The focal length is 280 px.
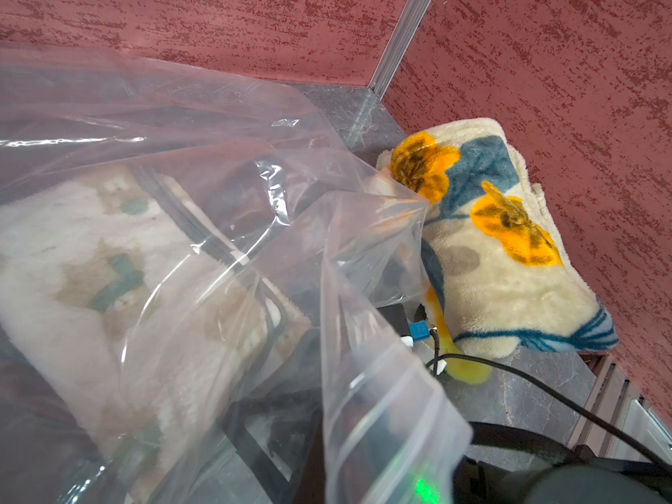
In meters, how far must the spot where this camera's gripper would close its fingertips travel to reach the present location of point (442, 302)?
0.220

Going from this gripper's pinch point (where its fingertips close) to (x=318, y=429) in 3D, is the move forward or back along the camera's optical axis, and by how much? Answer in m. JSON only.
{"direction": "back", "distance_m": 0.017}

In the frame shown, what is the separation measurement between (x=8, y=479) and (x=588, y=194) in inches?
29.25

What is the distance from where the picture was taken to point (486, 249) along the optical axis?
0.878 feet

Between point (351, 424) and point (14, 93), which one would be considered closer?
point (351, 424)

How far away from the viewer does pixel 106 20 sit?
14.94 inches

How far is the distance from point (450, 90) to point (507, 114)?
5.27 inches

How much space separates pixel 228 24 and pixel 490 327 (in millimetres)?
550

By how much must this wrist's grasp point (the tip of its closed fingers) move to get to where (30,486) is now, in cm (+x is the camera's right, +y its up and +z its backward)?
(-20.4, -9.6, -9.4)

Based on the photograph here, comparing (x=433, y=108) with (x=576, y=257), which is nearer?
(x=576, y=257)

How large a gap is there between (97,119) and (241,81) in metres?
0.234

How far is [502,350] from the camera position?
9.71 inches

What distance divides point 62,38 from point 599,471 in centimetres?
62.9

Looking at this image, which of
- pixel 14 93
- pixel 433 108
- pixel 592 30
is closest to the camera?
pixel 14 93

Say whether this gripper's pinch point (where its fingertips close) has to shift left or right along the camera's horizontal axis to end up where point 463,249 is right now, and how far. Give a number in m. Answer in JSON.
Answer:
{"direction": "right", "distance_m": 0.124}

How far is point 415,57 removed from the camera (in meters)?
0.652

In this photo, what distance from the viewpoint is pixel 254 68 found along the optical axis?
53.5 cm

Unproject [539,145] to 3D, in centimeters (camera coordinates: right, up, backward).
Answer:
(37.2, 18.3, -51.1)

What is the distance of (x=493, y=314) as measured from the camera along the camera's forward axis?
247mm

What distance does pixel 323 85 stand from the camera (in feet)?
1.989

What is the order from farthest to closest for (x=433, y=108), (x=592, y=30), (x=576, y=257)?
(x=433, y=108), (x=576, y=257), (x=592, y=30)

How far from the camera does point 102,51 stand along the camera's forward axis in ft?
1.319

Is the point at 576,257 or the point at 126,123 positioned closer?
the point at 126,123

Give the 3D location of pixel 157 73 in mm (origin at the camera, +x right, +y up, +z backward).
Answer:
(-270, 253, -426)

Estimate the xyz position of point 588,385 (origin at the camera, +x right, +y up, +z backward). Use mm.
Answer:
(405, -201, -450)

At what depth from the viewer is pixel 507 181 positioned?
31.9cm

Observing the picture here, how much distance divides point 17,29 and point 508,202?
0.612 metres
